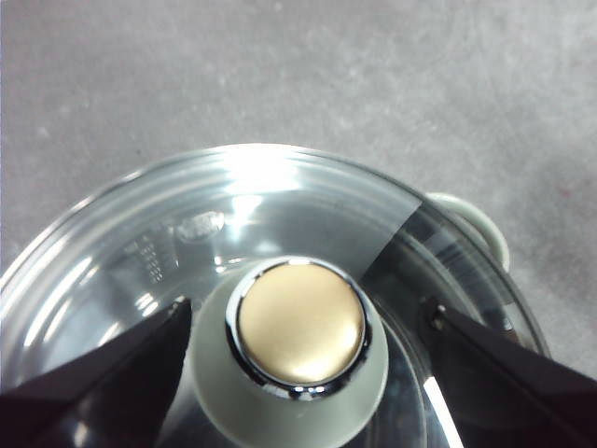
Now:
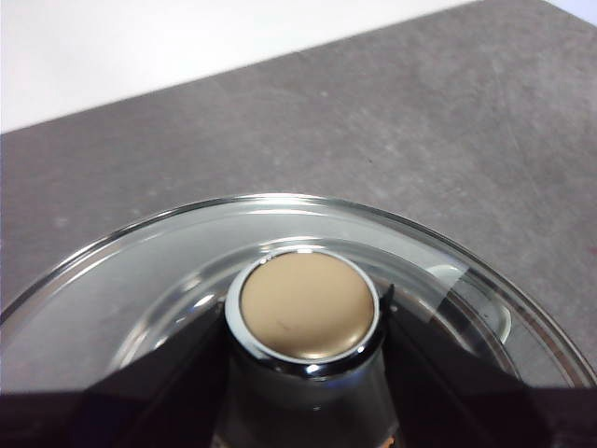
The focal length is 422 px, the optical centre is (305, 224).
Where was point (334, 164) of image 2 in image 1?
[290, 88]
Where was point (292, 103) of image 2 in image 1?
[240, 13]
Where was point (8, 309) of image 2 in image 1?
out of view
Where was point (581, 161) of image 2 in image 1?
[553, 99]
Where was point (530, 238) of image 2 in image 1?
[502, 178]
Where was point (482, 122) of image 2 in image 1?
[453, 51]
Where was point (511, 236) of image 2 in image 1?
[483, 175]
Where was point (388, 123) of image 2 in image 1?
[352, 45]
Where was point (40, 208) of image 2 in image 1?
out of view
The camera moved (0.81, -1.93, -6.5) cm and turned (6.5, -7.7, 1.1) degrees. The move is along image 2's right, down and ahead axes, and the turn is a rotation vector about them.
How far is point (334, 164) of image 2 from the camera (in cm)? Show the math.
Same point in image 1: (290, 88)
Lens distortion: small
Without the rotation = (290, 88) rotated by (-6.5, 7.7, -1.1) degrees = (344, 139)
Shift in y = 139 - 164 = -25 px
Pixels from centre = 139 - 224 = -85 px
Depth = (focal length * move down - pixels from centre * move ahead) / shift = (422 * (-1.93) - (-85) * (-6.5)) / (-25) = (-814.46 - 552.5) / (-25) = -1366.96 / (-25) = 54.7 cm
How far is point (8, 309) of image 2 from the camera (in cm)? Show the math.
Same point in image 1: out of view, so can't triangulate
Estimated depth ≈ 16.2 cm
